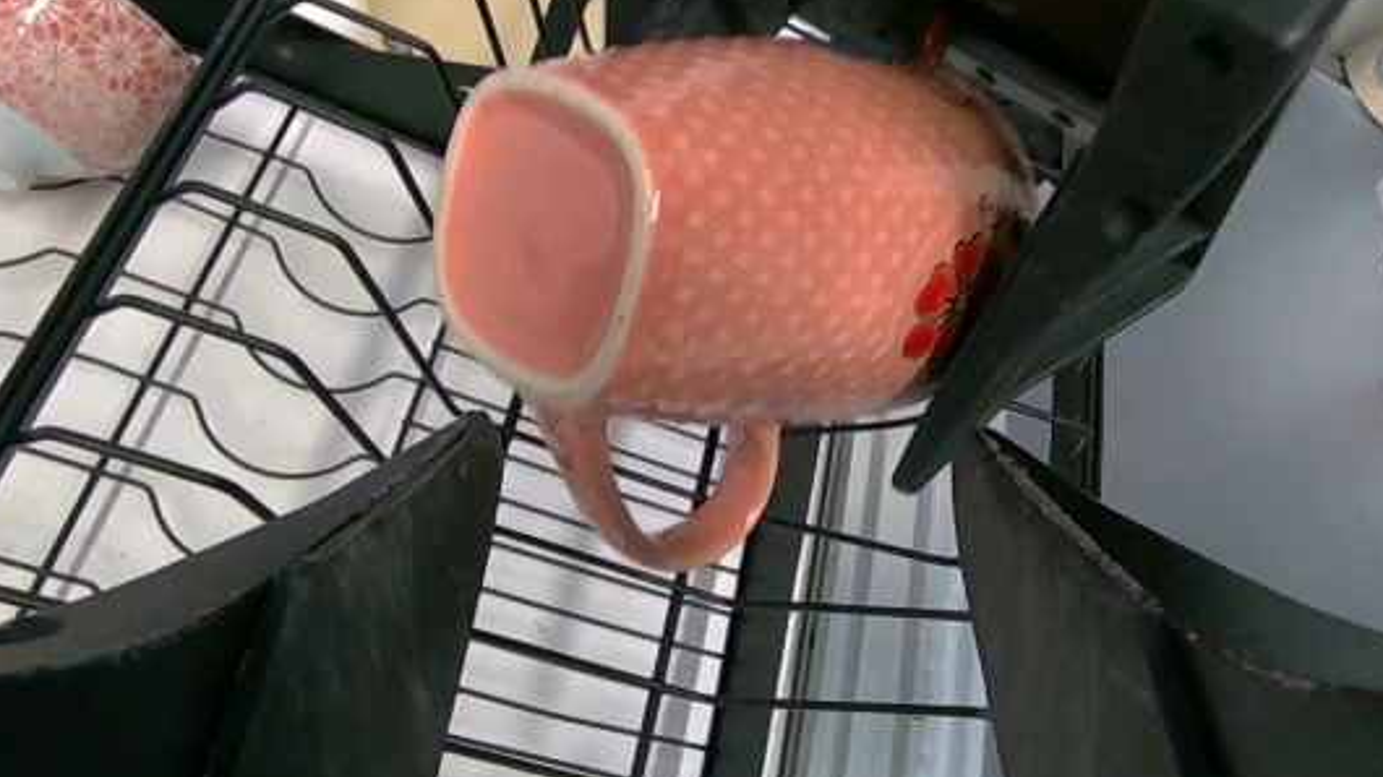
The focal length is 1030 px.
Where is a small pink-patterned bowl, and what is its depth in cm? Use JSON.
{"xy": [56, 79], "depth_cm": 31.7}
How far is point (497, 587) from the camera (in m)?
0.408
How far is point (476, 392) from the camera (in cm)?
42.7
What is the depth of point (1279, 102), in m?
0.142
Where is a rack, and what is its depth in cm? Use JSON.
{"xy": [220, 342], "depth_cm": 38.8}
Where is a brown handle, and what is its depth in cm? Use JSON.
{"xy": [577, 439], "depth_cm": 18.0}
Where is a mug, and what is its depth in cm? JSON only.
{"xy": [752, 235], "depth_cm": 15.5}
